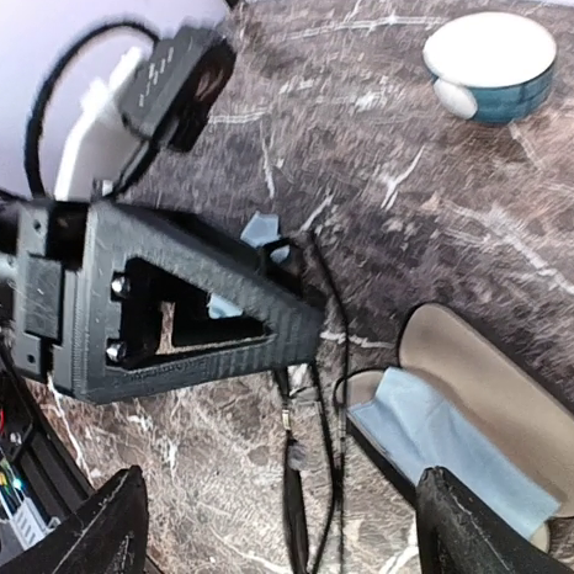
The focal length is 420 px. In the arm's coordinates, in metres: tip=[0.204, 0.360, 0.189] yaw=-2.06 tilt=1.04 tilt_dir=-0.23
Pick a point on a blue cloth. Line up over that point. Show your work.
Blue cloth: at (421, 432)
Going straight down, the gripper lands at: (398, 496)
Gap right in the image ≈ 0.021 m
Gap up in the image ≈ 0.034 m
Image right, in the arm's axes = (cos(yaw), sin(yaw)) = (cos(-2.06), sin(-2.06)) = (-0.470, -0.883)
Image up, in the arm's axes = (-sin(yaw), cos(yaw)) = (0.883, -0.470)
Move = gap right × image right + gap up × image up = 0.021 × (-0.470, -0.883) + 0.034 × (0.883, -0.470) = (0.020, -0.035) m
Target = tip + move = (0.204, 0.360) + (0.020, -0.035) = (0.224, 0.325) m
Length of the move = √(0.020² + (-0.035)²) = 0.040 m
Already lined up (within 0.02 m)? 0.040 ≥ 0.02, so no
